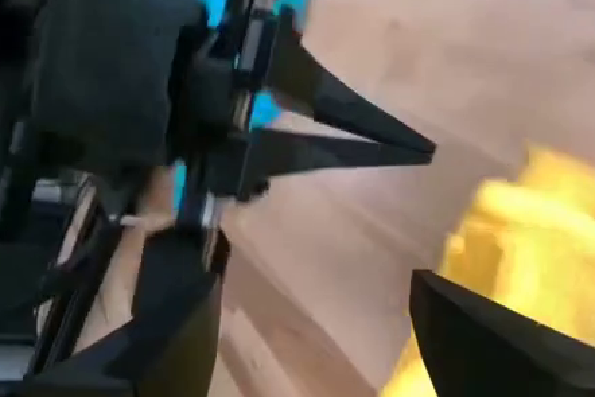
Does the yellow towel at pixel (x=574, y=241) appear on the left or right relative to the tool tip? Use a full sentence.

With respect to the fingers, the yellow towel at pixel (x=574, y=241) is located on the right.

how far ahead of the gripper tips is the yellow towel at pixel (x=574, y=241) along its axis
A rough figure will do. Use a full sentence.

Only counting the approach direction, the yellow towel at pixel (x=574, y=241) is forward of the fingertip plane by 0.07 metres.

